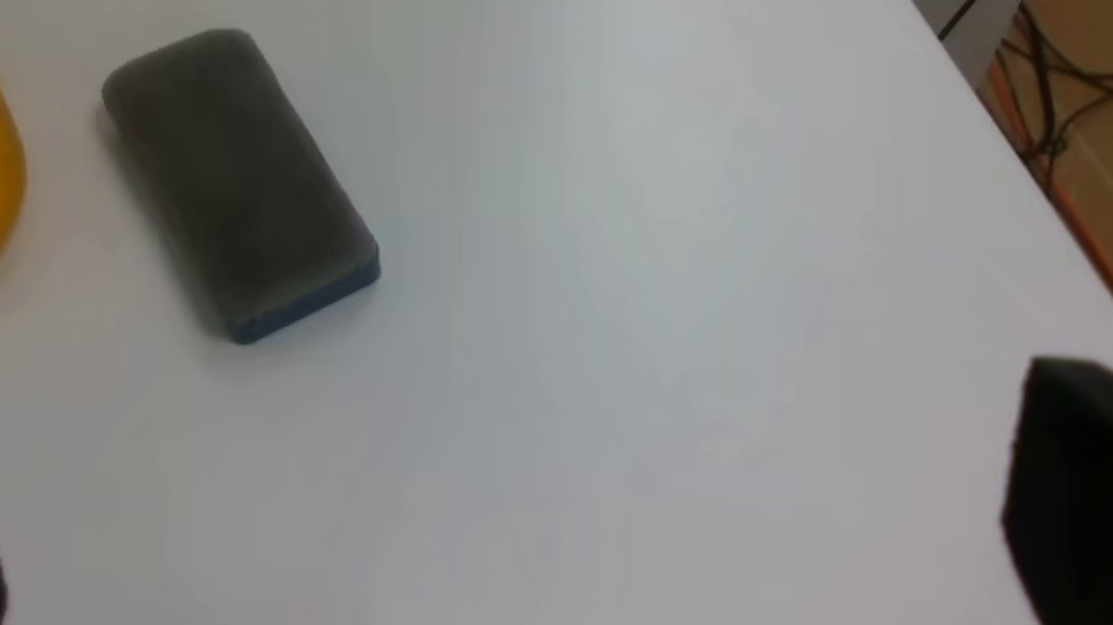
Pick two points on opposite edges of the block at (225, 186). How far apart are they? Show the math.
Physical size ≈ 5.0 cm
Edge pixels: (155, 224), (313, 139)
Apparent size = √((313 − 155)² + (224 − 139)²) = 179 px
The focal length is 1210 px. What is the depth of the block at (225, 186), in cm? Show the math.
Depth = focal length × physical size / apparent size = 1210 × 5.0 / 179 = 33.8 cm
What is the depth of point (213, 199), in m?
0.343
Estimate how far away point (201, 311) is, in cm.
33.6
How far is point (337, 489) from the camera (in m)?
0.313
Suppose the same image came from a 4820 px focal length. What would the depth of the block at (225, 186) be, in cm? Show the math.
Depth = focal length × physical size / apparent size = 4820 × 5.0 / 179 = 134.6 cm
